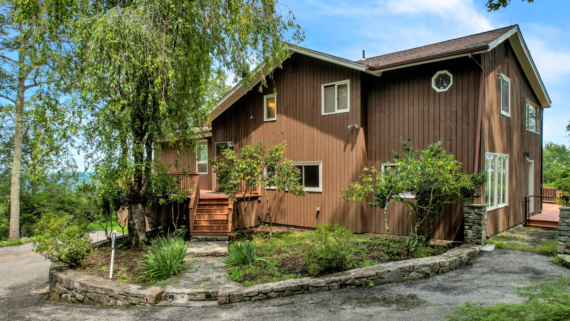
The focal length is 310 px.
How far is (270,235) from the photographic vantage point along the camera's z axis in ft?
31.3

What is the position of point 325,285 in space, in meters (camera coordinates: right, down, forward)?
(0.69, 2.15, 5.31)

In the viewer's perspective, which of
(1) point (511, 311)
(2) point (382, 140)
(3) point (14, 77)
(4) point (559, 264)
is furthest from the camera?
(3) point (14, 77)

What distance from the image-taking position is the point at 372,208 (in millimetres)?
9471

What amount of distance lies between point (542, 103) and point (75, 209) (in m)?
22.0

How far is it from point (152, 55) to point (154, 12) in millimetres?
1075

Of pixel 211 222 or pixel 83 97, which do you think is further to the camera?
pixel 211 222

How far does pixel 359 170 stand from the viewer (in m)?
9.43

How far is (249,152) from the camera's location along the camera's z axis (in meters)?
8.77

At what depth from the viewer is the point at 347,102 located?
9.76m

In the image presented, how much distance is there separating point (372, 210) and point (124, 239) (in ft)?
24.4

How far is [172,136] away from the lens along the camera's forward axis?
26.8ft

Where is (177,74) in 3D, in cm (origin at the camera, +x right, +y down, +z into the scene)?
(-242, -192, 691)

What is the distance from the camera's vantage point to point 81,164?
7.01 m

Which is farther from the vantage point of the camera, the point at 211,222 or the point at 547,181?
the point at 547,181

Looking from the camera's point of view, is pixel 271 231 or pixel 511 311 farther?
pixel 271 231

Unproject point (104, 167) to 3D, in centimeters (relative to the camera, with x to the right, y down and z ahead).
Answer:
(-400, 15, 678)

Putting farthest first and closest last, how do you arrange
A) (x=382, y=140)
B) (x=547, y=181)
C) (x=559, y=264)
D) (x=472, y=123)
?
(x=547, y=181), (x=382, y=140), (x=472, y=123), (x=559, y=264)

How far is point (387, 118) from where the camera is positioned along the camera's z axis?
9440 mm

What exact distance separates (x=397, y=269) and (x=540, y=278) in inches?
95.1

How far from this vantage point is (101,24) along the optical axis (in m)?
6.12

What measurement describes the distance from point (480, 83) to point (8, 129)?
71.3 feet

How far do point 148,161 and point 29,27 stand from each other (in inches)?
195
